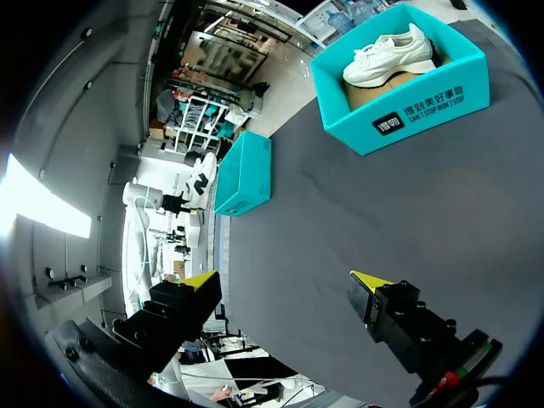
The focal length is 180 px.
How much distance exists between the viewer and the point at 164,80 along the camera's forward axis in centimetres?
191.5

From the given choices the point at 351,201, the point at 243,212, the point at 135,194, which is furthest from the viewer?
the point at 243,212

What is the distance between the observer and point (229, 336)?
1767 mm

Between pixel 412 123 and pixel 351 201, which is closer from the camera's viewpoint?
pixel 412 123

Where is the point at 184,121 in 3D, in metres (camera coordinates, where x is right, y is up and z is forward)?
(-2.207, 1.933, 3.119)

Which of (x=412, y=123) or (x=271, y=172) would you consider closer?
(x=412, y=123)

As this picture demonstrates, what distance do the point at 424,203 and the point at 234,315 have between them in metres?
1.059

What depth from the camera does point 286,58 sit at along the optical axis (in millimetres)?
2702

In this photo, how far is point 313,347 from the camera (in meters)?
0.408

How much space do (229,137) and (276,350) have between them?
13.393 ft

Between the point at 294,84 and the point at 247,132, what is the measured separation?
2.192 meters

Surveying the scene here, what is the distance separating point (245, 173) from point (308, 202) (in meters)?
0.288

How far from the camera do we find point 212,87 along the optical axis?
99.33 inches

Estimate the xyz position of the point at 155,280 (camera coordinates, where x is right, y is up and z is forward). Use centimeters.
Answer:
(-120.1, -65.2, 122.7)

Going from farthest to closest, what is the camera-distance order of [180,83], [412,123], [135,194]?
[180,83] → [135,194] → [412,123]

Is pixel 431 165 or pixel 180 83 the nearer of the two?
pixel 431 165

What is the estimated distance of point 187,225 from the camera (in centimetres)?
212.2

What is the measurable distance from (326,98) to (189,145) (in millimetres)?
4841

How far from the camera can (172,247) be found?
12.255 feet

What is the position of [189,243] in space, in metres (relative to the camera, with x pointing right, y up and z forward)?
(-1.229, -0.440, 2.036)

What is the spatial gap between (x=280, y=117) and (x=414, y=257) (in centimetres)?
256.5

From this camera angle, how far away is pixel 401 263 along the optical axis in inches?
11.14

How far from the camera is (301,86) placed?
2086 millimetres
